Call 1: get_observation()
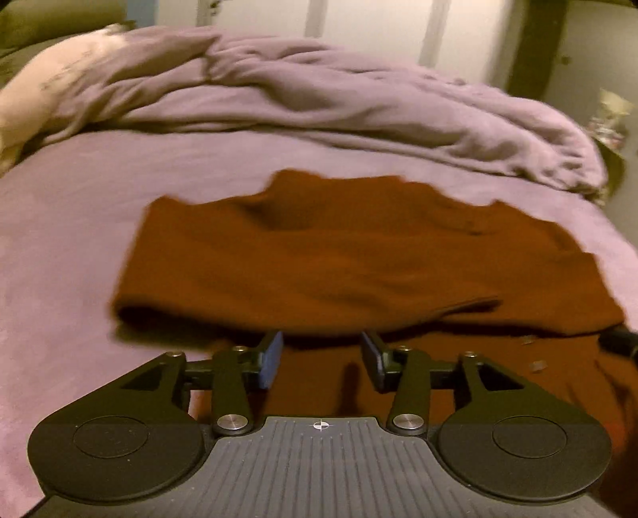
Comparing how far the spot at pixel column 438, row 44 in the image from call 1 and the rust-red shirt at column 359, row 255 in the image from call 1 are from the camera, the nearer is the rust-red shirt at column 359, row 255 in the image from call 1.
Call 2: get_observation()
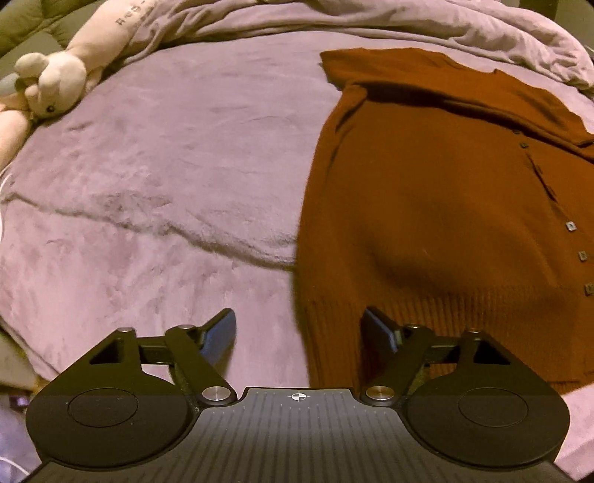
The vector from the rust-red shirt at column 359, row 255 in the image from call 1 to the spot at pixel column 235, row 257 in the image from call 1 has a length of 10.1 cm.
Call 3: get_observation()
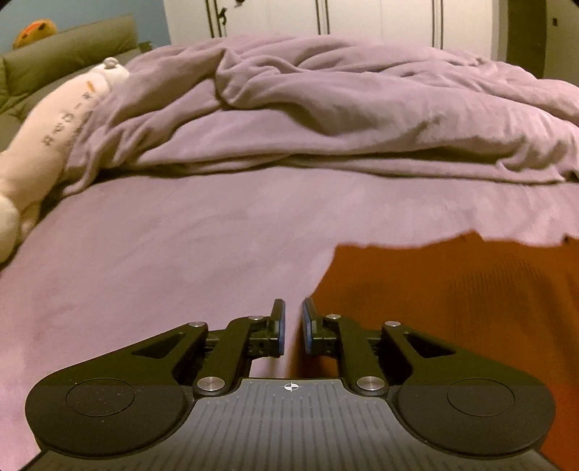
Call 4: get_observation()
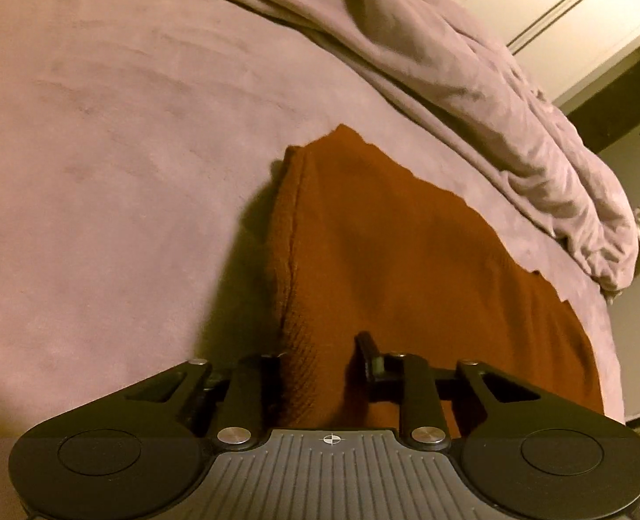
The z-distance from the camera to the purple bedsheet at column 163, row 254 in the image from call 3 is 28.1 cm.
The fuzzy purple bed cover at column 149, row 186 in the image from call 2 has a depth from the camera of 20.7 cm.
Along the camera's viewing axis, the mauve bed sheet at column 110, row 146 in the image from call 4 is 15.2 cm out.
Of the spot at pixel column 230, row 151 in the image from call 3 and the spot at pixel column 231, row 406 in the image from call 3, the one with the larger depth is the spot at pixel column 230, row 151 in the image from call 3.
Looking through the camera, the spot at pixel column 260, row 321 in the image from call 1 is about 17.6 cm away.
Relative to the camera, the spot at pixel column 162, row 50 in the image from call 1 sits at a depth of 42.9 cm.
